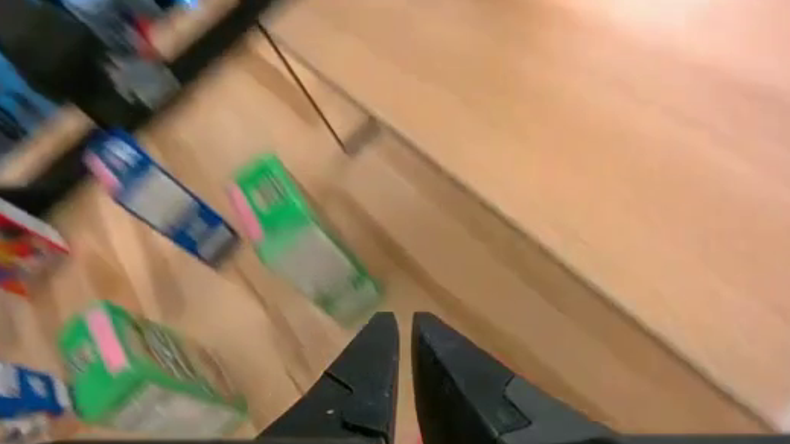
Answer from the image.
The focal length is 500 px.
The z-distance from the camera to the blue cereal box near (143, 187) is 371 millimeters.
Lengthwise, the blue cereal box near (143, 187) comes in at around 139 millimeters.
The blue cereal box near (143, 187) is approximately 41 millimeters in width.
